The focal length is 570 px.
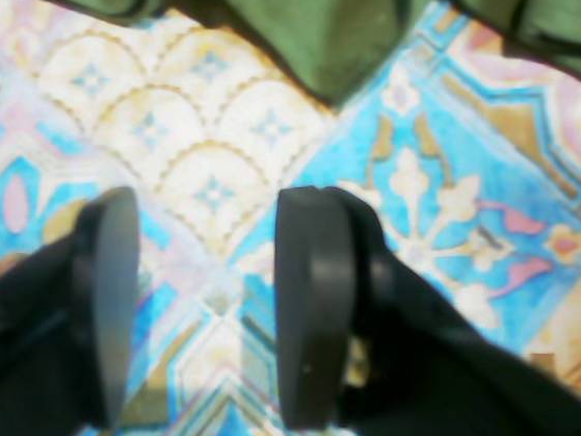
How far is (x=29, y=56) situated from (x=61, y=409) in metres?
0.134

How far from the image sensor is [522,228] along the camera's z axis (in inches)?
7.43

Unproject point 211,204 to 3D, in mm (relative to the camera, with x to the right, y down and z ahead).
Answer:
(-25, -4, 178)

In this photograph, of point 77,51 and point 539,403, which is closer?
point 539,403

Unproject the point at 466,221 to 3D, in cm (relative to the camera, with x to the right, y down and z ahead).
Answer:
(5.5, 0.1, 18.7)

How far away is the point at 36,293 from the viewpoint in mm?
82

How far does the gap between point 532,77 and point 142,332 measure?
15.1 centimetres

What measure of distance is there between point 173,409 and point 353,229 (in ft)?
0.332

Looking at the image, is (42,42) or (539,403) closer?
(539,403)

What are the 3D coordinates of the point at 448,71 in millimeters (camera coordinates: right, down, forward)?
(51, -48, 196)

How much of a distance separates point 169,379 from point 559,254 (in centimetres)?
12.9

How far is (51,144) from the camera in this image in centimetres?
17.6

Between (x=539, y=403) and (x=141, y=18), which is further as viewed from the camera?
(x=141, y=18)

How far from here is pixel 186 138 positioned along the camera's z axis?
0.181 meters

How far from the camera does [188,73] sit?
185 millimetres

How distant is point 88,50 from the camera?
18.3 cm

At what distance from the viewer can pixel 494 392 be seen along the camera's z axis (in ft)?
0.223

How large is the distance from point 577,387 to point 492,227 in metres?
0.055

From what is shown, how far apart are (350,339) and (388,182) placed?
0.340 feet

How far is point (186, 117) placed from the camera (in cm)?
18.2

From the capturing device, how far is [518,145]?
0.636 ft
